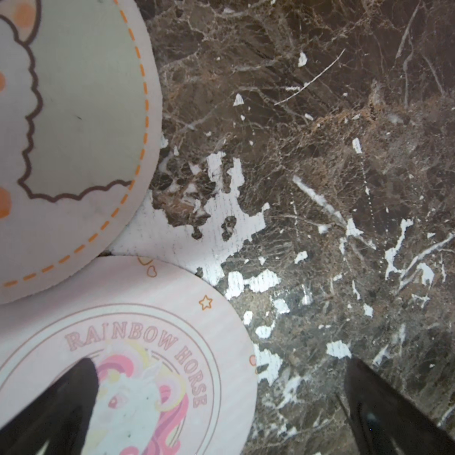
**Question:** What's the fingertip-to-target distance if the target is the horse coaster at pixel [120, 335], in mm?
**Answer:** 72 mm

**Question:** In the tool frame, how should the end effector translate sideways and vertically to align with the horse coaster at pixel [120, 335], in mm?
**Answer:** left 56 mm / down 26 mm

